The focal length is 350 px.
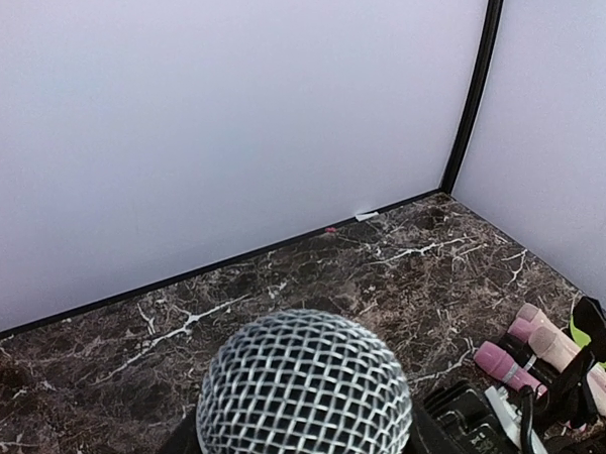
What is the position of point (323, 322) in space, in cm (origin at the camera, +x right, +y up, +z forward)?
(0.5, -2.1, 7.4)

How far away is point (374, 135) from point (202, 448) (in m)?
0.699

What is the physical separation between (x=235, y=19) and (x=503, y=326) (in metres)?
0.668

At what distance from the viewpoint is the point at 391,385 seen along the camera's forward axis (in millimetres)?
68

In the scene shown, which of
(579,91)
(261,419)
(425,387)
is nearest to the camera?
(261,419)

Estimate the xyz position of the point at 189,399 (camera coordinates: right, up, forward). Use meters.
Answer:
(-0.148, -0.225, 0.398)

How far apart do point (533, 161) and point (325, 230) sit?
569 mm

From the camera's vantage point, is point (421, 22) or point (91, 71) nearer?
point (91, 71)

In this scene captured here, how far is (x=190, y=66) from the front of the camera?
1.369ft

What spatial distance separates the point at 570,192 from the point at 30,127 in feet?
3.470

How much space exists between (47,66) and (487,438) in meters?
0.512

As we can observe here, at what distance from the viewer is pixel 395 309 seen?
567mm

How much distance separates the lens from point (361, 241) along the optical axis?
710mm

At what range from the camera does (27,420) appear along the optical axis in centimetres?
31.1

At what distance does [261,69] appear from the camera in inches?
18.93

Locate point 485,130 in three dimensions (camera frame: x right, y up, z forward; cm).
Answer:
(50.3, 26.5, 84.1)

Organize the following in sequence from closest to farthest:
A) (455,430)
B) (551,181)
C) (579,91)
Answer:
1. (455,430)
2. (579,91)
3. (551,181)

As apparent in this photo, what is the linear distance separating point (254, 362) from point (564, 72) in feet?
2.984

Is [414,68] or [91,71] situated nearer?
[91,71]

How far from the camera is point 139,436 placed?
0.342m

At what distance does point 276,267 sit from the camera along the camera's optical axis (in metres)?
0.621

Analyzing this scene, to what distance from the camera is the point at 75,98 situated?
349mm

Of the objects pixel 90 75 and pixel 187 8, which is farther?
pixel 187 8
